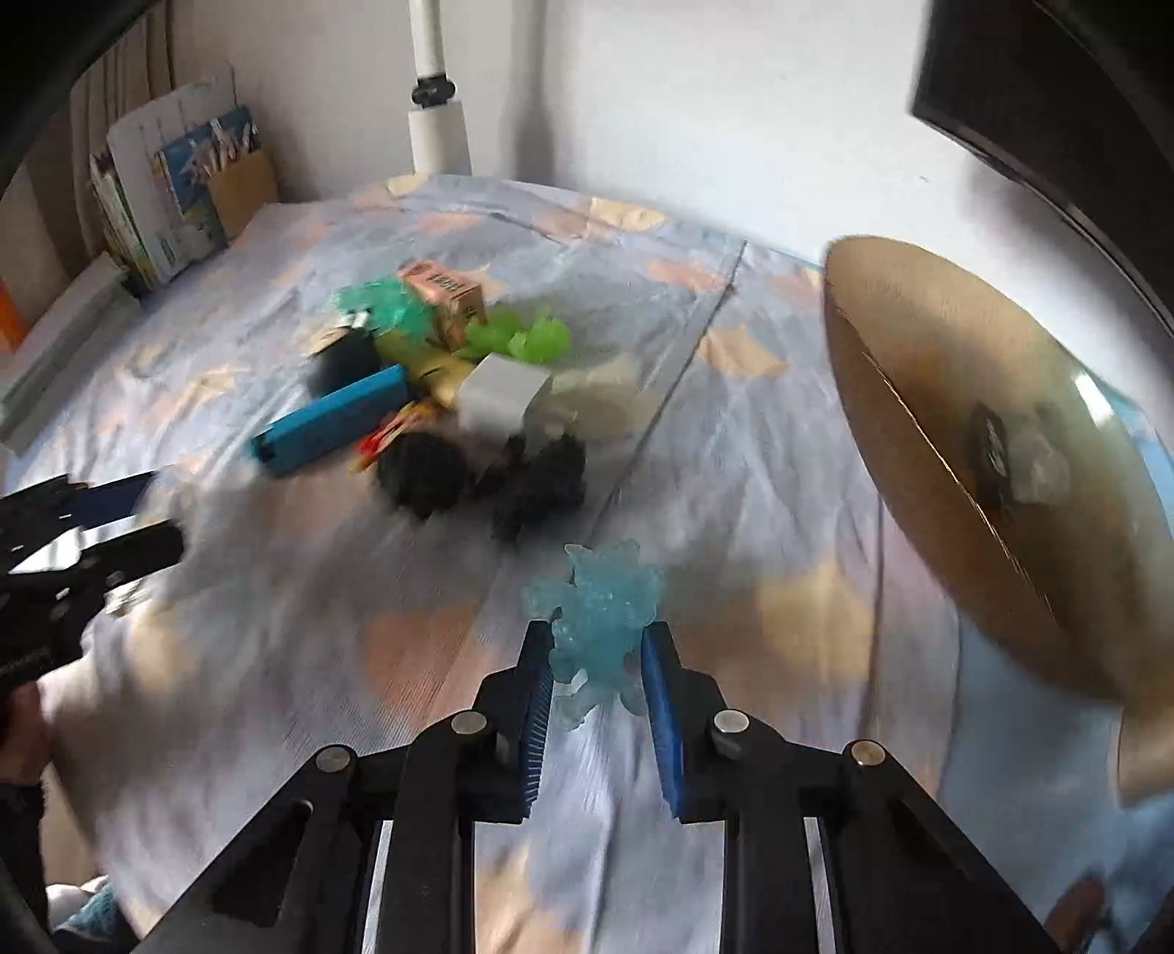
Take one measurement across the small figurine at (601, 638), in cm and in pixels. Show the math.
Actual span ≈ 4.3 cm
Endpoints: (586, 548), (612, 696)
Span in the image = √((612 − 586)² + (696 − 548)²) = 150 px
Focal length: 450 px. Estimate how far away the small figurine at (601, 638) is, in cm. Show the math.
Depth = focal length × actual span / span in the image = 450 × 4.3 / 150 = 12.9 cm
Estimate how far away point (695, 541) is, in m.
0.16
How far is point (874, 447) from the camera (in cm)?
12.2
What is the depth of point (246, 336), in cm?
23.8
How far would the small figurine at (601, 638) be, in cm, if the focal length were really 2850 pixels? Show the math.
Depth = focal length × actual span / span in the image = 2850 × 4.3 / 150 = 81.7 cm
